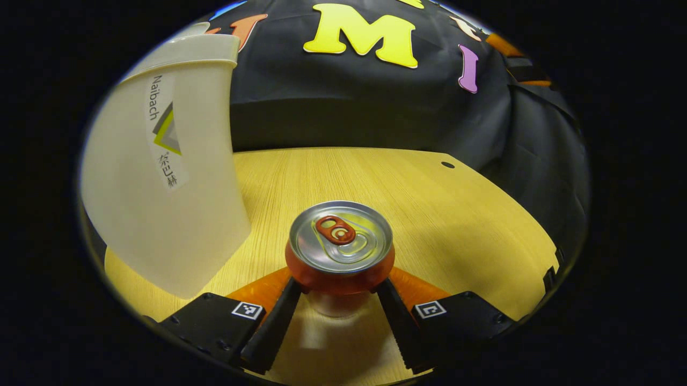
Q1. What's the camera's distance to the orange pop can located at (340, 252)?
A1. It's about 0.075 m away.

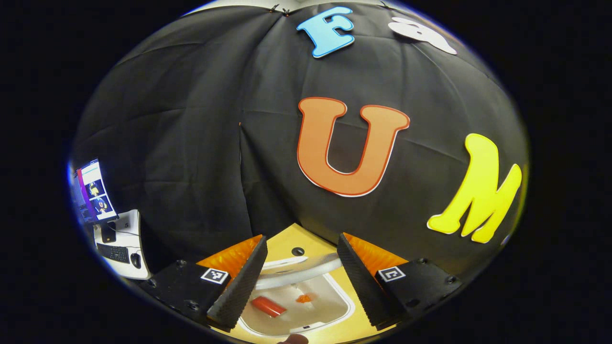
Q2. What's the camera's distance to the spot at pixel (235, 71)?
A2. It's about 0.444 m away.

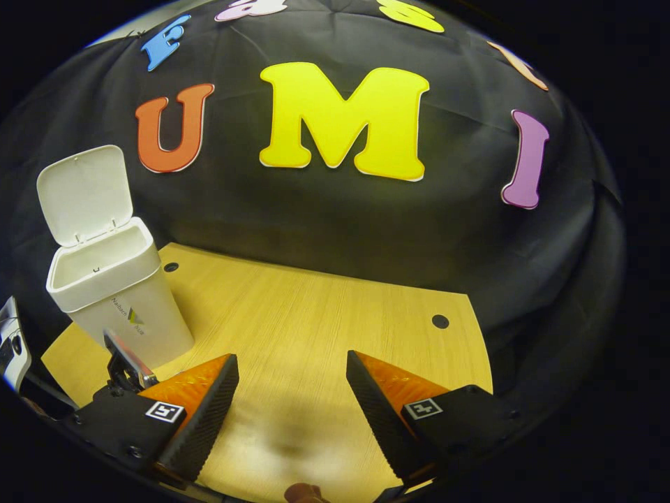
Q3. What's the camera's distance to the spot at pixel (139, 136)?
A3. It's about 0.408 m away.

